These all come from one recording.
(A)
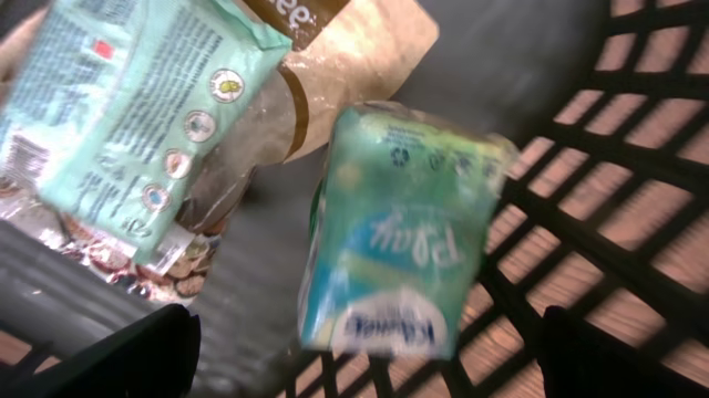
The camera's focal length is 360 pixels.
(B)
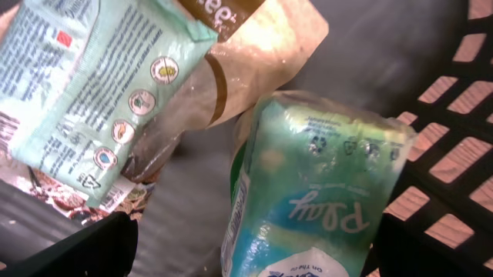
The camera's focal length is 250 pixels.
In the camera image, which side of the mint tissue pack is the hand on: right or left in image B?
Left.
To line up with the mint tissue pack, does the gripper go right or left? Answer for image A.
Left.
